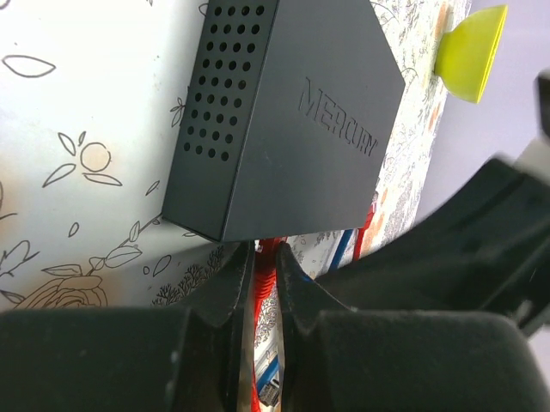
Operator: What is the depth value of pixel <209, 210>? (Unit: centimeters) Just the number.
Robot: 9.7
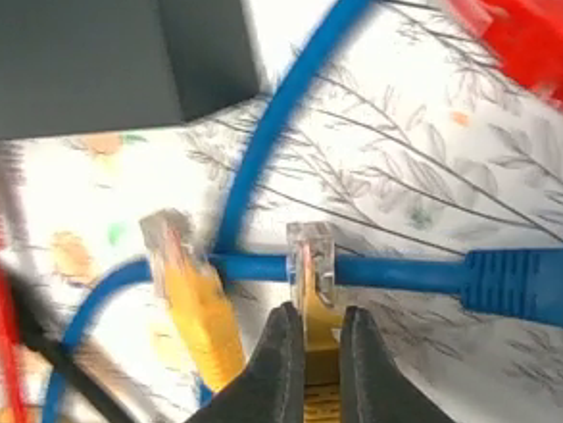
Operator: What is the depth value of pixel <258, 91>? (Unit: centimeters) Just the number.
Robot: 15.3
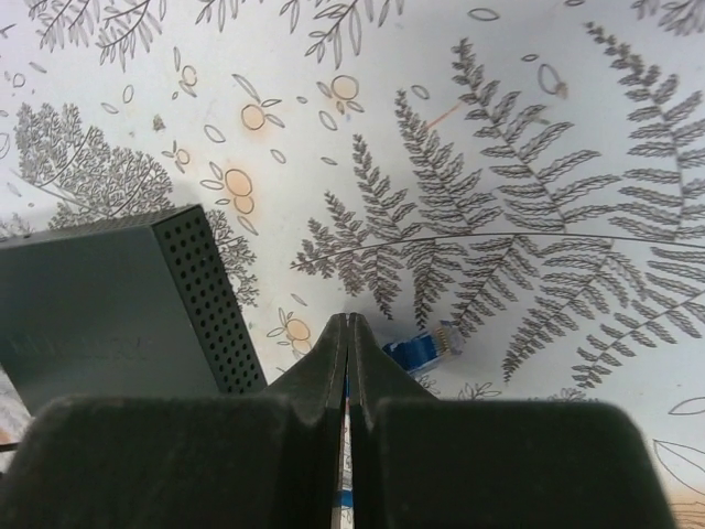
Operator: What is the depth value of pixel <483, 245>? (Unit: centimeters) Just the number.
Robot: 12.6
